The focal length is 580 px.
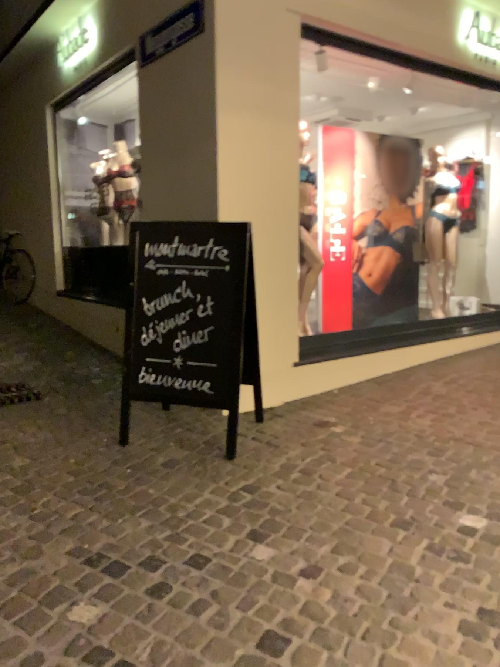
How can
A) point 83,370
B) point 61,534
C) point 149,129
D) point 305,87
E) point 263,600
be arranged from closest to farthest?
point 263,600 → point 61,534 → point 149,129 → point 83,370 → point 305,87

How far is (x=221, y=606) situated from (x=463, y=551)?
0.95m

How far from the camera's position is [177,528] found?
238 cm

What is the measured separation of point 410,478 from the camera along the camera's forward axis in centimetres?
281

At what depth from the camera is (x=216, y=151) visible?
3459 millimetres

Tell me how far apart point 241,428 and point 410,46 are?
315cm

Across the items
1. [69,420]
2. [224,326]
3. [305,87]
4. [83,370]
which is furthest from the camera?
[305,87]

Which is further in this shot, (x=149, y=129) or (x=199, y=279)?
(x=149, y=129)

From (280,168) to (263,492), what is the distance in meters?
2.12

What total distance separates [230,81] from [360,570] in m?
2.78

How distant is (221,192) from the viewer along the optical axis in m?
3.51

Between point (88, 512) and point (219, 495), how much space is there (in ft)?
1.90

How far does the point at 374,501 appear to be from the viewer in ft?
8.51

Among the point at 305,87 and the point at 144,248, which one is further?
the point at 305,87

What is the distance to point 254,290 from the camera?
374cm

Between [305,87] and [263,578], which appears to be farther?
[305,87]

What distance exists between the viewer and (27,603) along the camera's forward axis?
1932 mm

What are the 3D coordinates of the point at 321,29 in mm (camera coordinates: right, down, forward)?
(480, -2036, 3885)

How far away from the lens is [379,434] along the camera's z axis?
340 cm

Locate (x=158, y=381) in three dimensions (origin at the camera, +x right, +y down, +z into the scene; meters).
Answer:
(-0.50, 0.26, 3.17)

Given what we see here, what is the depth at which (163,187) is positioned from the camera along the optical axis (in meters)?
3.92

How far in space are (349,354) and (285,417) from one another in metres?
0.99

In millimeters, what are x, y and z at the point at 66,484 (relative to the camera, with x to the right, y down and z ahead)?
(-877, 721, 2768)
